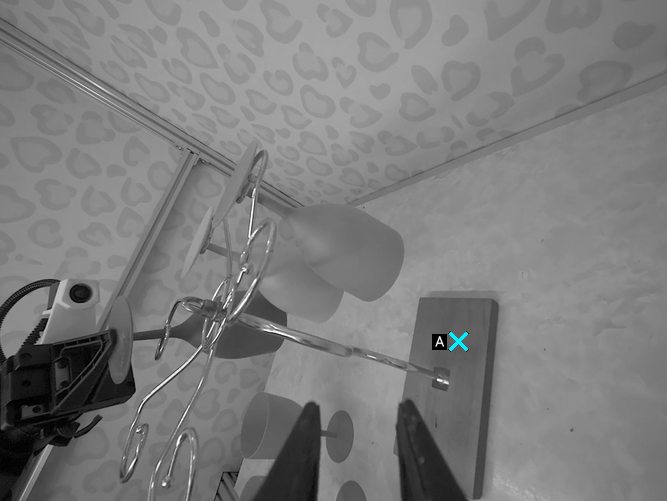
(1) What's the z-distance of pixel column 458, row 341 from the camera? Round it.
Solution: Approximately 0.39 m.
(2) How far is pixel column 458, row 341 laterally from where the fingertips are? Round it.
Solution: Right: 0.14 m.
